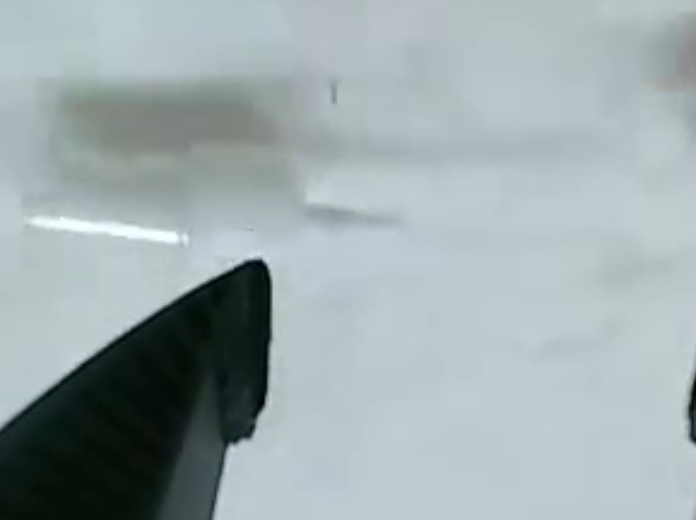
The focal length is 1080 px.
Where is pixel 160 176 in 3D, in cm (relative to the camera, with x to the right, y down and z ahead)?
(-3.3, -1.5, 19.0)

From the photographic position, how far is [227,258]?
7.85 inches

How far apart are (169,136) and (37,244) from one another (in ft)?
0.114

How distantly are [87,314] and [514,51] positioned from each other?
0.093 m

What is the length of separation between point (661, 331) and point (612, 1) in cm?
7.4

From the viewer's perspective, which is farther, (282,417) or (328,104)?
(282,417)

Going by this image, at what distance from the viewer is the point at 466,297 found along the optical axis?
211 millimetres

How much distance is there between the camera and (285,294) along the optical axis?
20.5cm

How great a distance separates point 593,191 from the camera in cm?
20.0

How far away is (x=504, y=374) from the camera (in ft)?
0.730

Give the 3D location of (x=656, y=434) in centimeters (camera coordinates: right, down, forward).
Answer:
(6.6, 3.7, 23.6)

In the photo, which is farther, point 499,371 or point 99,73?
point 499,371

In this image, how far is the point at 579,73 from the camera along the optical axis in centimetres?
18.5

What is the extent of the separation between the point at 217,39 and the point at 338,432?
9.0 centimetres

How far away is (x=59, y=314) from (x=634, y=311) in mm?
112

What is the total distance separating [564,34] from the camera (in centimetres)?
18.1

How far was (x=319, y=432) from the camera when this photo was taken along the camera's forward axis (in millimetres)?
225

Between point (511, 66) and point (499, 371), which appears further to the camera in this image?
point (499, 371)

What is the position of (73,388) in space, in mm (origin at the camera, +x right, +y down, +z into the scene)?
(-28, 13, 113)

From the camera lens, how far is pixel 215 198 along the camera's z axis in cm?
19.2

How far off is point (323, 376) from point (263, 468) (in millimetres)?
26
